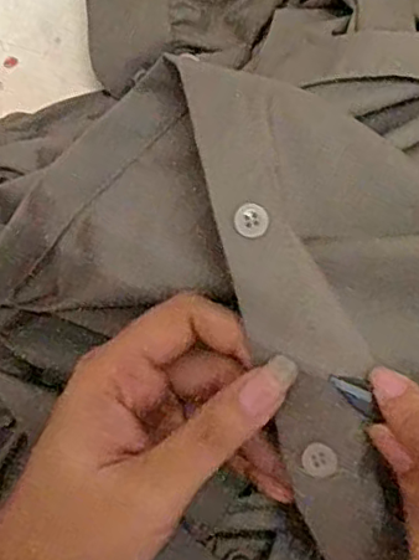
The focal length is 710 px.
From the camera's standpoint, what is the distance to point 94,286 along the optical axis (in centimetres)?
29.9

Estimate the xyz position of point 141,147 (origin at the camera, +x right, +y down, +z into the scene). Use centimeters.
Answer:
(-2.9, -5.8, 30.3)

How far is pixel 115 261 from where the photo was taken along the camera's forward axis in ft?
0.980

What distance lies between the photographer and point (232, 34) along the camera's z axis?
435 millimetres

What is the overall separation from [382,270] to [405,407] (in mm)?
71

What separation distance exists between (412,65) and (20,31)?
0.294 m

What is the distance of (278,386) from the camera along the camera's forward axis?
0.789 feet

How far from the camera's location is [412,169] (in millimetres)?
294

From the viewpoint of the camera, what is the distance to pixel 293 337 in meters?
0.241

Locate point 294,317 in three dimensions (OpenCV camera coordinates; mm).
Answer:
(29, 12, 242)

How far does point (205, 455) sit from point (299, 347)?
0.047m

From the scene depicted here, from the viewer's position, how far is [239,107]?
0.259 m

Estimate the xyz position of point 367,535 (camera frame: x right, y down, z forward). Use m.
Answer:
(0.057, 0.091, 0.265)

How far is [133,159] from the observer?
304 millimetres

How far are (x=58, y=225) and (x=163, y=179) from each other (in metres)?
0.048

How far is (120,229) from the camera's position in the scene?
0.988ft

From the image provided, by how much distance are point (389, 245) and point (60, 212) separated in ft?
0.450
